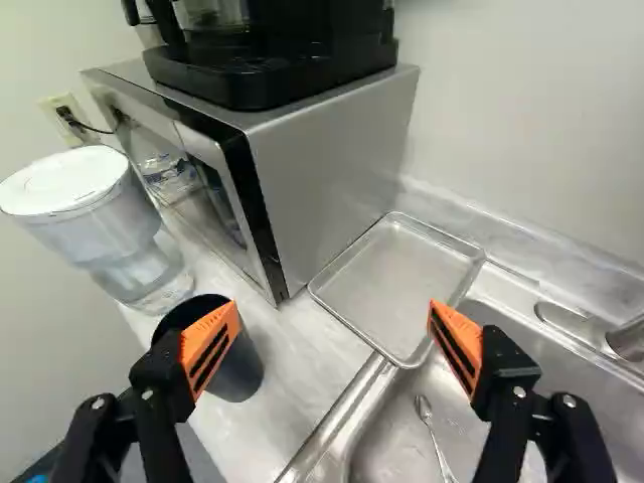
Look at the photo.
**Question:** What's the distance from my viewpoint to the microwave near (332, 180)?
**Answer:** 35.6 centimetres

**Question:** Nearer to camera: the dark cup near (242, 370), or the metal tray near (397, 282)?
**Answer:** The dark cup

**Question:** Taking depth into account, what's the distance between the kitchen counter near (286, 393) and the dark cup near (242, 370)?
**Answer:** 10.0 centimetres

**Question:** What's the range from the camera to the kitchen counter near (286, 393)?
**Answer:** 35.5 centimetres

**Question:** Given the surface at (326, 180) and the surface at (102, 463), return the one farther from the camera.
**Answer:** The surface at (326, 180)

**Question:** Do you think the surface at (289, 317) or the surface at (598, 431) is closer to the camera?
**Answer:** The surface at (598, 431)

